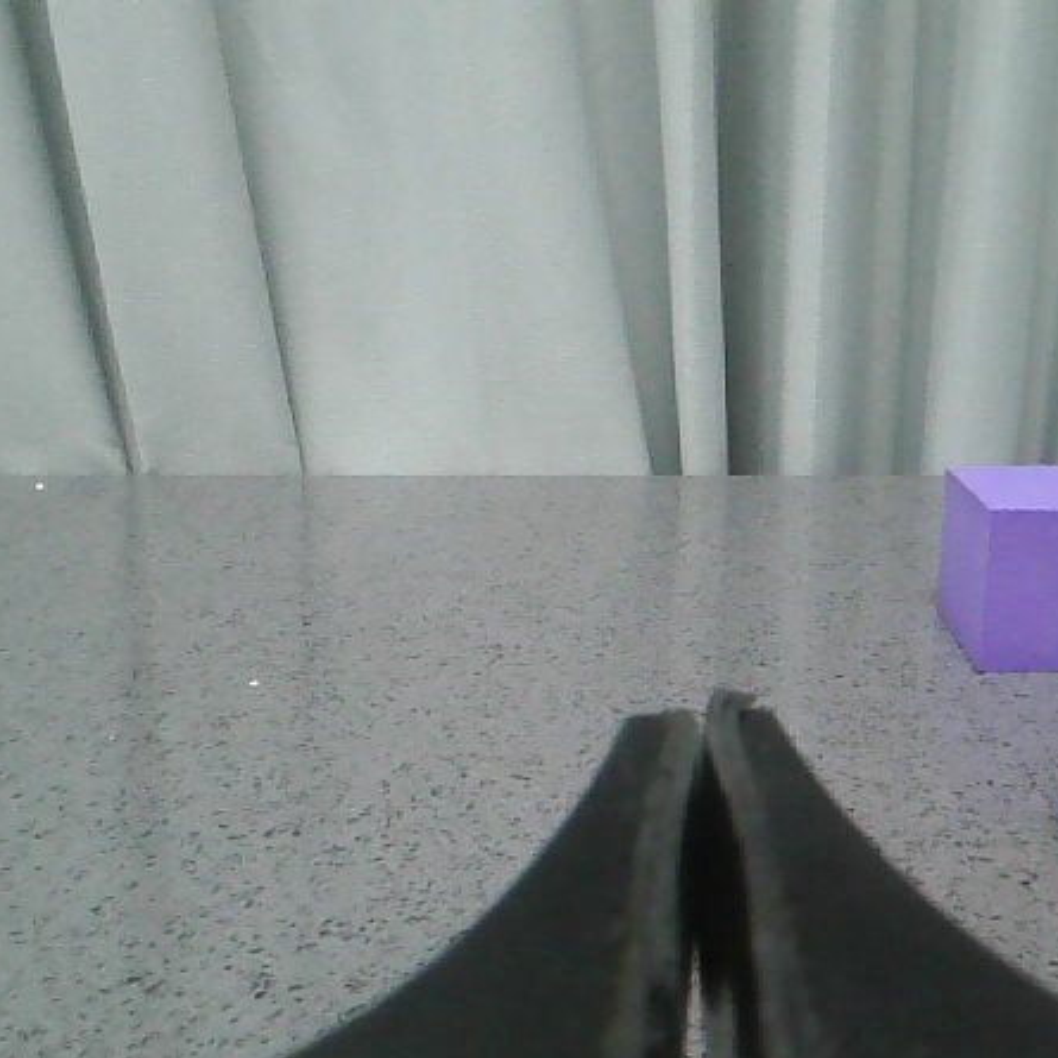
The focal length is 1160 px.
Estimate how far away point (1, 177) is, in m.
0.62
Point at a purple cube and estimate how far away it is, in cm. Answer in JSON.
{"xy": [1052, 548], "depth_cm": 39.8}
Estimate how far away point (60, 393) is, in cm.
65.5
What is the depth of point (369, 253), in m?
0.64
